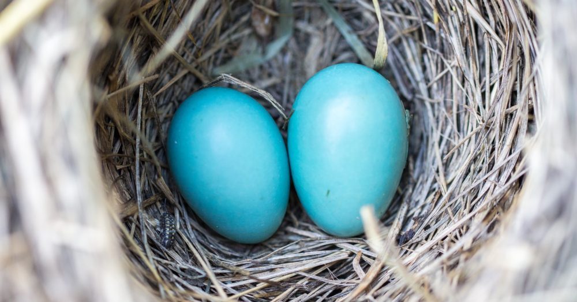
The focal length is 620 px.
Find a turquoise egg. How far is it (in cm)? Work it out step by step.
Pixel: (347, 146)
Opposite edges: (340, 235), (352, 63)
Apparent span = √((352 - 340)² + (235 - 63)²) = 172 px
Physical span ≈ 2.8 cm
Distance = focal length × physical span / apparent span = 620 × 2.8 / 172 = 10.1 cm
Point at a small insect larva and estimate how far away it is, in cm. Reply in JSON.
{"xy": [167, 230], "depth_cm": 10.3}
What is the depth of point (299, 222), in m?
0.12
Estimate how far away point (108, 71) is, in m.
0.10
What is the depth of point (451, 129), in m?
0.11
